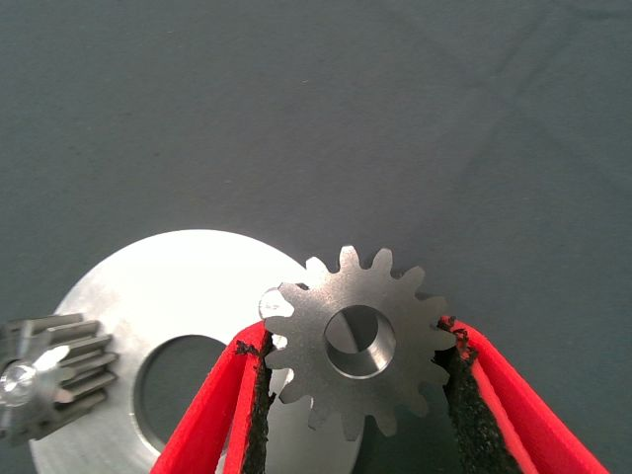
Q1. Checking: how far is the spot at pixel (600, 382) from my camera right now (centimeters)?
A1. 15.8 centimeters.

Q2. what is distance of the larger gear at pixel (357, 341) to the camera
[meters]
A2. 0.154 meters.

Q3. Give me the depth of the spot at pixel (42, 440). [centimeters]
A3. 15.2 centimeters.

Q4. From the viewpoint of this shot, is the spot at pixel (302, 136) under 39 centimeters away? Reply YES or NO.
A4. YES.

